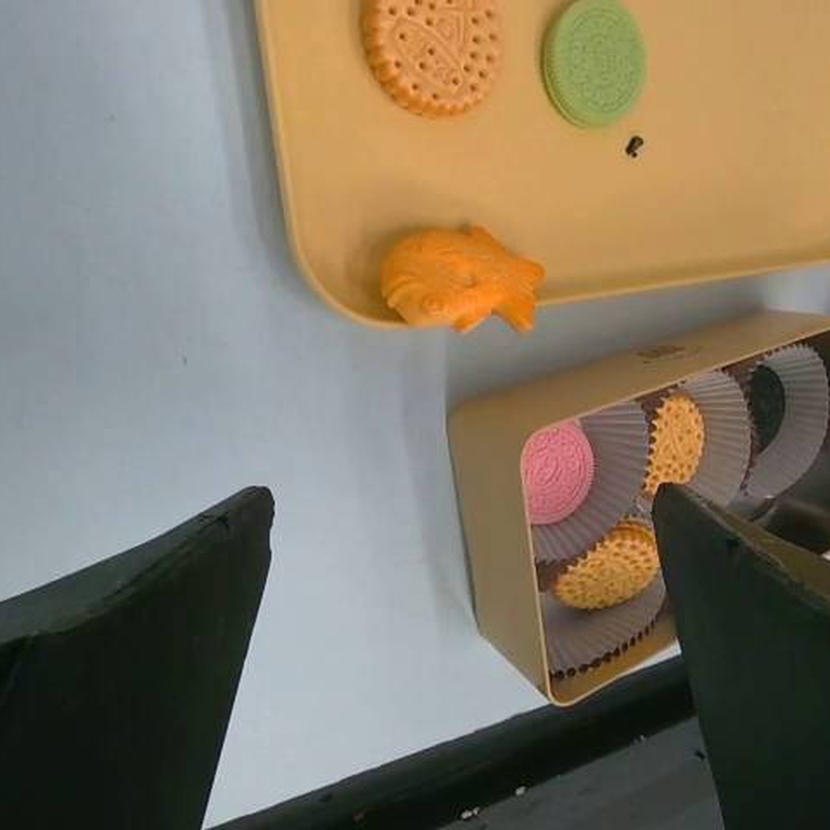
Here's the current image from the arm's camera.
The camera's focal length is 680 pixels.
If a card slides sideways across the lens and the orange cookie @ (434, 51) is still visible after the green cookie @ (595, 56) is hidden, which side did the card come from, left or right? right
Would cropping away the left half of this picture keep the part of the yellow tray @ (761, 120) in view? yes
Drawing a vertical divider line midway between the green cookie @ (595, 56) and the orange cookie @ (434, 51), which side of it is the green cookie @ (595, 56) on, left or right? right
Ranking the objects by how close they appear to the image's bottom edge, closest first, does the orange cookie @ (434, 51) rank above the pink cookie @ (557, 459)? no
